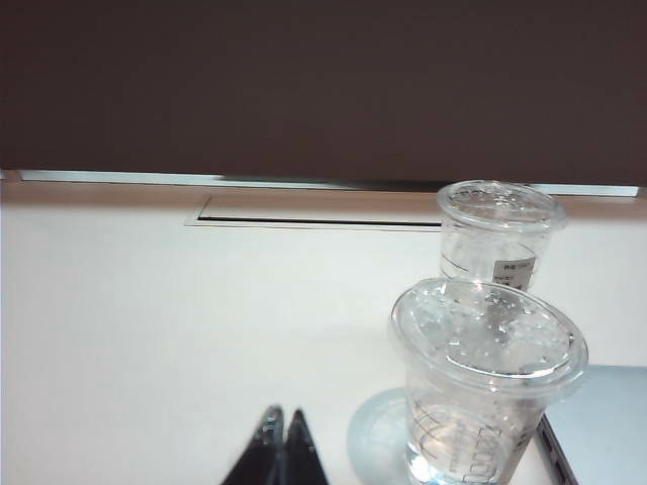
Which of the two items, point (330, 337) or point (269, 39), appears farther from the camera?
point (269, 39)

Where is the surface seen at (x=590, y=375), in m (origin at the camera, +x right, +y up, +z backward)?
(0.187, -0.095, -0.334)

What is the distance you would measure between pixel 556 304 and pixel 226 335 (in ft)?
1.048

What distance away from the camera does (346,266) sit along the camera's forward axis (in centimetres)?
51.2

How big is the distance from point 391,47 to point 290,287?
37.3cm

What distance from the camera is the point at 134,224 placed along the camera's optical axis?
1.931ft

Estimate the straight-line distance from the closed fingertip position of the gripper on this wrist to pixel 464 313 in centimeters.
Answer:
16.5

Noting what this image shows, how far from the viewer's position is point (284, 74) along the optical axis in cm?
64.1

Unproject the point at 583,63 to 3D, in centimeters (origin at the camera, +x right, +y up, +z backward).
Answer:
(35.4, 25.4, -64.8)

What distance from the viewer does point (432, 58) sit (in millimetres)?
638

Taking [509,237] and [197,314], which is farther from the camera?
[197,314]

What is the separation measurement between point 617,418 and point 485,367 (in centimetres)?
15.9

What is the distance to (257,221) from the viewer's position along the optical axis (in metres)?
0.615

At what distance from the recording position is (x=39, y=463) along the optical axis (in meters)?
0.278

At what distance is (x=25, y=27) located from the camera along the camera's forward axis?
0.602 meters

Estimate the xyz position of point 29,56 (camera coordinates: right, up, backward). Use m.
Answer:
(-0.408, 0.253, -0.619)

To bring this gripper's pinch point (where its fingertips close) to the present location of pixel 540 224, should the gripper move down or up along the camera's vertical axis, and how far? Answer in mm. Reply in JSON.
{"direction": "up", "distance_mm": 52}

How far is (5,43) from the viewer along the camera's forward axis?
2.002 feet

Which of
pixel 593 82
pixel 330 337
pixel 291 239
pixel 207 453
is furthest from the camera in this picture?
pixel 593 82

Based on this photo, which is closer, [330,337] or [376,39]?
[330,337]

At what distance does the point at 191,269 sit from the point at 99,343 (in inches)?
5.18

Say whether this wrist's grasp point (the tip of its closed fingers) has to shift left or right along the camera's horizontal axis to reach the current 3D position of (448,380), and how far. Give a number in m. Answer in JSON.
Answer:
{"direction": "right", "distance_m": 0.061}

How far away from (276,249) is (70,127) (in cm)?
38.0

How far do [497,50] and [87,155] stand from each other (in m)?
0.612

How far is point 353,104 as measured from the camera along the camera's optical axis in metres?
0.665

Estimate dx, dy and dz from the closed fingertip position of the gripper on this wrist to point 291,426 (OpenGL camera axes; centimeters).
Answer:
(-1.8, -8.5, -21.5)

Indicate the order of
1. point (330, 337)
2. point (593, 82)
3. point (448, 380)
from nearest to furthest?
point (448, 380)
point (330, 337)
point (593, 82)
